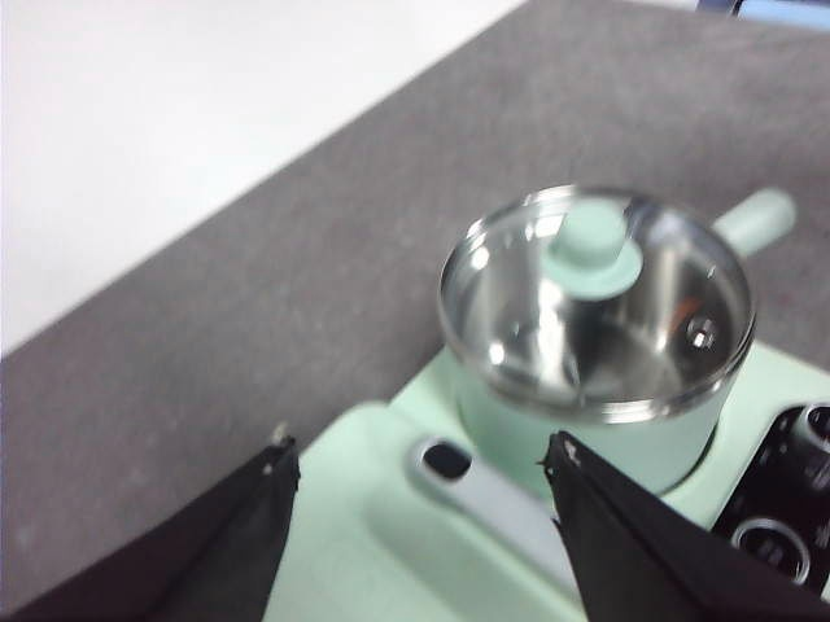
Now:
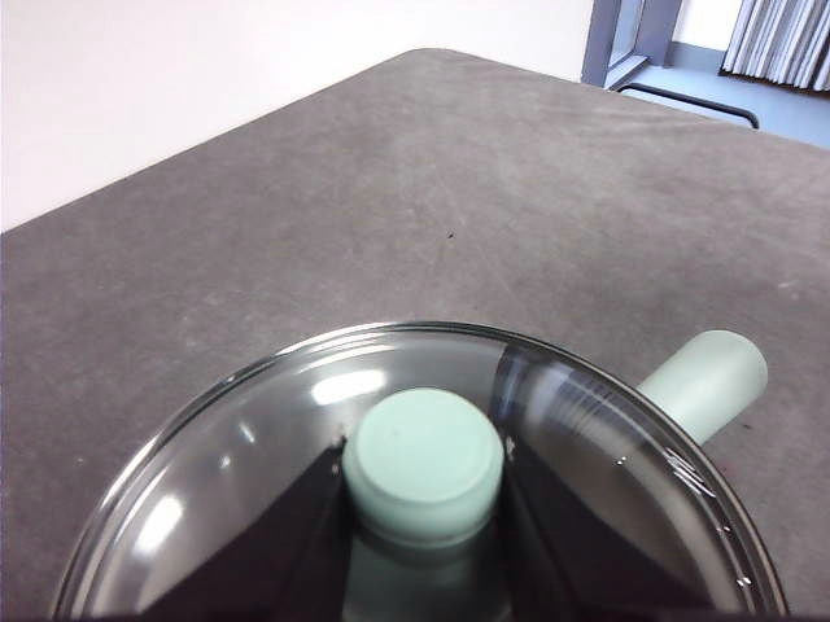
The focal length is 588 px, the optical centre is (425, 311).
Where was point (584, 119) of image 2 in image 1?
[693, 42]
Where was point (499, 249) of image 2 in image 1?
[618, 160]
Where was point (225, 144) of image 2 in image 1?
[398, 99]
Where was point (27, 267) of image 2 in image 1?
[290, 199]
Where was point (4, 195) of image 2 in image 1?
[267, 151]
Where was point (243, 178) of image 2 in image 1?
[416, 124]
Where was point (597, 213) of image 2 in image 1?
[700, 124]
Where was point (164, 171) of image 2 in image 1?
[359, 125]
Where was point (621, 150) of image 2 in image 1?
[726, 67]
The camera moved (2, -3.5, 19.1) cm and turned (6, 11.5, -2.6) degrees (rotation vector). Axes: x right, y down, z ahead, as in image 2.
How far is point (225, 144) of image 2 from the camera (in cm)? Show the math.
Match in image 1: (398, 99)
Lens distortion: small
Corrected for the turn = (398, 99) rotated by (-6, -11.5, 2.6) degrees = (288, 158)
Shift in x = 288 - 225 = 63 px
Pixels from centre = 288 - 425 = -137 px
Depth = (focal length × move right - pixels from centre × move ahead) / shift = (588 × 2 - (-137) × 19.1) / 63 = (1176 - (-2616.7)) / 63 = 3792.7 / 63 = 60.2 cm
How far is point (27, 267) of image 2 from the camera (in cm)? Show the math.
Match in image 1: (290, 199)
Lens distortion: small
Corrected for the turn = (290, 199) rotated by (-6, -11.5, 2.6) degrees = (165, 247)
Shift in x = 165 - 27 = 138 px
Pixels from centre = 165 - 425 = -260 px
Depth = (focal length × move right - pixels from centre × move ahead) / shift = (588 × 2 - (-260) × 19.1) / 138 = (1176 - (-4966)) / 138 = 6142 / 138 = 44.5 cm
